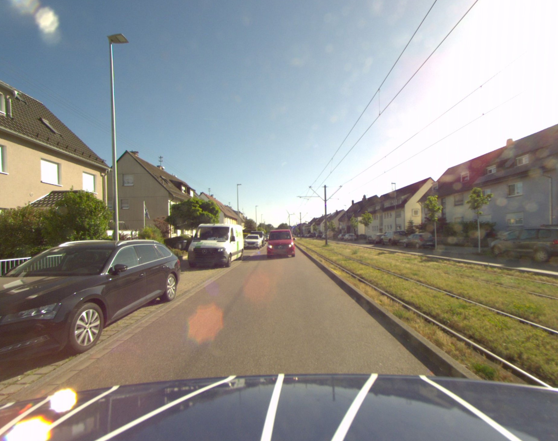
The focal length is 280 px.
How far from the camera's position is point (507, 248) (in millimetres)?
15518

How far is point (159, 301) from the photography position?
5.89m

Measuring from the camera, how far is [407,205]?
51.0 meters

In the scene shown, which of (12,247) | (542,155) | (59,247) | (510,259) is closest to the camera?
(59,247)

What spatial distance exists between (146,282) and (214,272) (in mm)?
7243

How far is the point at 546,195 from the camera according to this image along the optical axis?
23.7m

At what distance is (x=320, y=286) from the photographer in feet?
28.3

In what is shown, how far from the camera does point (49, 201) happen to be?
13796 millimetres

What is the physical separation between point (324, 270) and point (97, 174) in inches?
639

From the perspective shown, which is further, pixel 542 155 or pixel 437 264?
pixel 542 155

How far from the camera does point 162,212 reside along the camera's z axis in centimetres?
2993

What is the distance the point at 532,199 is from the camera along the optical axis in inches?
983

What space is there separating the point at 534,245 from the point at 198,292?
1630cm

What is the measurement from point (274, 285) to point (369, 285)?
308 centimetres

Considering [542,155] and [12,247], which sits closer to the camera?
[12,247]

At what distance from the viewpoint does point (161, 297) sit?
5927 mm

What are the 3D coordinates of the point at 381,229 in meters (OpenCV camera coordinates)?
(23.92, 2.33, 63.98)

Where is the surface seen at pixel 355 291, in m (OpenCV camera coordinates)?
(2.25, 2.08, 7.93)

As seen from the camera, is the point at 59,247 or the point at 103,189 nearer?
the point at 59,247

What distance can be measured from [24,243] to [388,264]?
15342 mm

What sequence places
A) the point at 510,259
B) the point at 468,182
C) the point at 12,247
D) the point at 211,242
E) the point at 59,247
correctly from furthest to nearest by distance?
the point at 468,182, the point at 510,259, the point at 211,242, the point at 12,247, the point at 59,247

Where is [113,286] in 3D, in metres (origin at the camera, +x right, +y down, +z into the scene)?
(-2.69, 1.08, 4.43)

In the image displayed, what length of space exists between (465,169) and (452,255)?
25.2 meters
